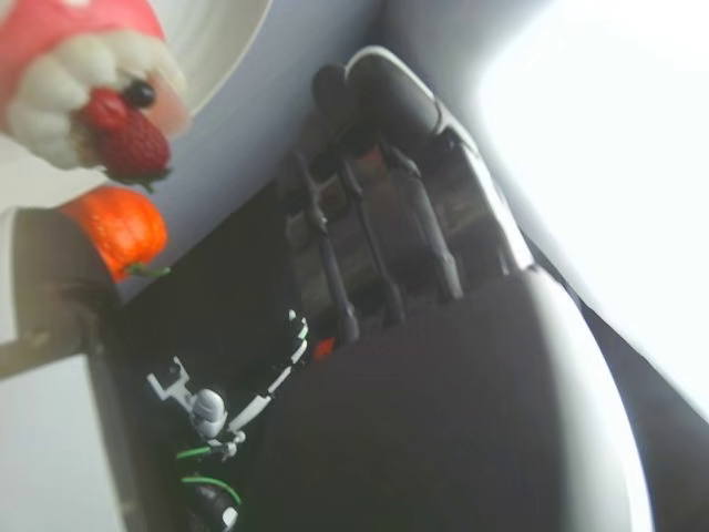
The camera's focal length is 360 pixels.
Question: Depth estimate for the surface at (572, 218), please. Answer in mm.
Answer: It's about 390 mm away.

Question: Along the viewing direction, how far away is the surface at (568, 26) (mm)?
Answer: Its depth is about 262 mm.

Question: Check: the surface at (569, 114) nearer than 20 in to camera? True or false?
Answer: True

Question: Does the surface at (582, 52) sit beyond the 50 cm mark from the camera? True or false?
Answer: False

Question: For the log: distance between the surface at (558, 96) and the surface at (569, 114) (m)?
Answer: Approximately 0.018 m.

